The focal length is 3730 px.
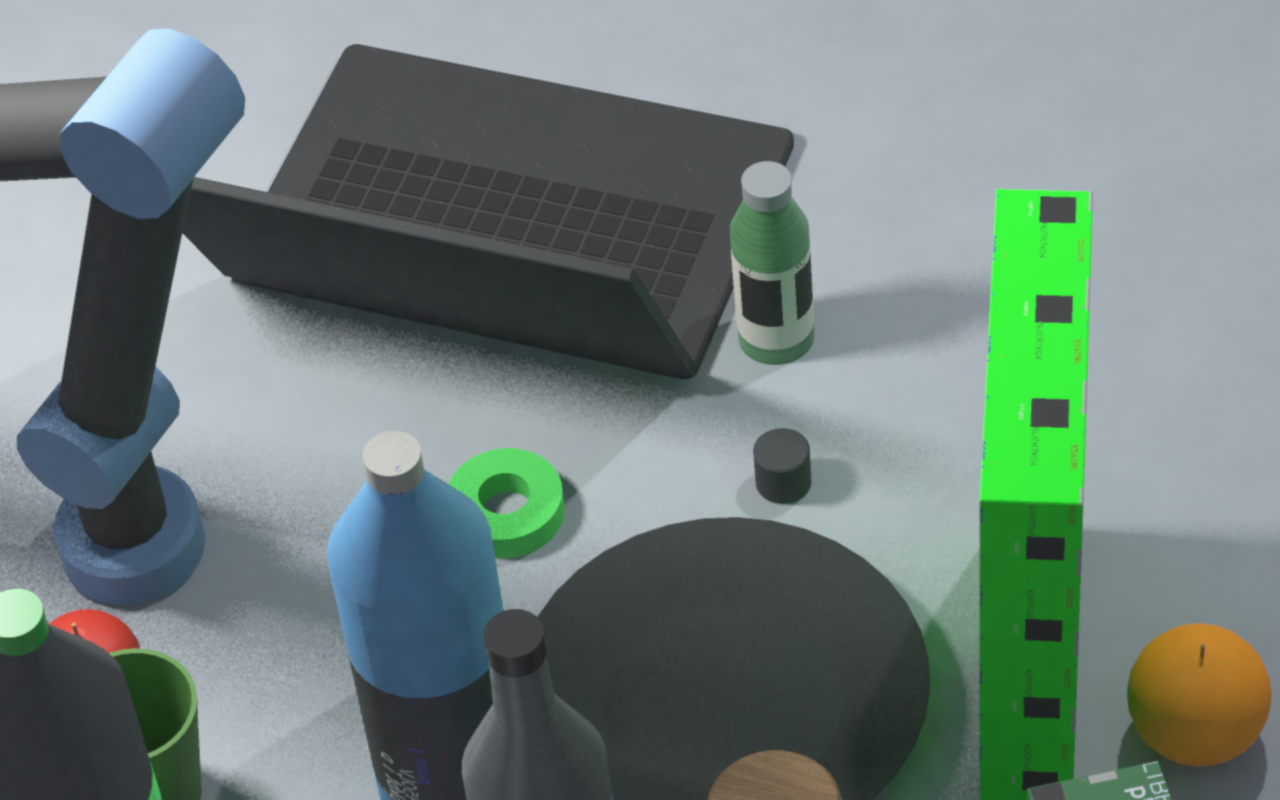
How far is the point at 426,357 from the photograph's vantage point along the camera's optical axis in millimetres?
2369

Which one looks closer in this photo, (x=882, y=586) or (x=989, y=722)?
(x=989, y=722)

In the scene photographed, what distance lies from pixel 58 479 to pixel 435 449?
0.253 metres

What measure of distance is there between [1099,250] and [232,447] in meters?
0.566

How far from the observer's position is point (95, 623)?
2177mm

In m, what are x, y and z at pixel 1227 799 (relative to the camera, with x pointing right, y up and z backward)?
(0.334, -0.227, -2.115)

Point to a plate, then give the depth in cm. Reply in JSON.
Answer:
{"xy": [738, 657], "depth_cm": 219.7}

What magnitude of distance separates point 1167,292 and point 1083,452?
1.583 ft

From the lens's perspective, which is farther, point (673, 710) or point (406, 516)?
point (673, 710)

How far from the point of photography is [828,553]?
2.221 metres

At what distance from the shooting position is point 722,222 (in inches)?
94.87

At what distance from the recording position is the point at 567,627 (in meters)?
2.204

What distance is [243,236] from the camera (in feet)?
7.540

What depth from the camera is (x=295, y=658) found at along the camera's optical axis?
2224mm

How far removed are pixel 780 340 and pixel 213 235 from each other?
359mm

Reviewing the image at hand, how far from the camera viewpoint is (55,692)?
188.7 centimetres

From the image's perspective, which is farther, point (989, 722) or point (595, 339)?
point (595, 339)

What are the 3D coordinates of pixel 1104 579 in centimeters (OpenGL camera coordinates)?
(27.7, -10.7, -222.0)
